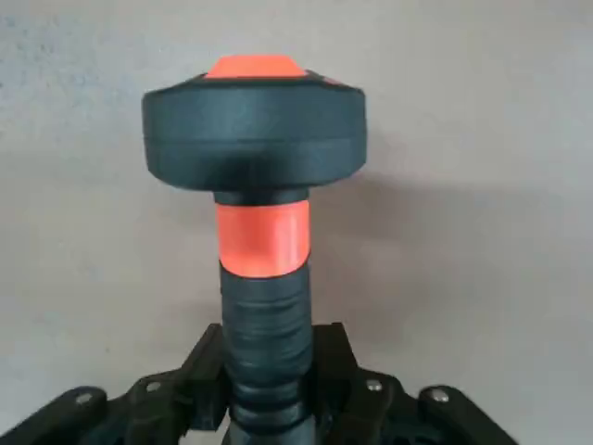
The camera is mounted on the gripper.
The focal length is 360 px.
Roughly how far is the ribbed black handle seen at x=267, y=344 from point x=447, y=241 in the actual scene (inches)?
5.6 inches

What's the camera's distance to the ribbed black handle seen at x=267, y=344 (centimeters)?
10.1 centimeters

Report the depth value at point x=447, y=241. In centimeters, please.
20.4 centimeters

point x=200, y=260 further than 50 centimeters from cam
no

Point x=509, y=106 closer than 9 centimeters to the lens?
no

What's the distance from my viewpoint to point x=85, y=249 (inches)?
8.3 inches

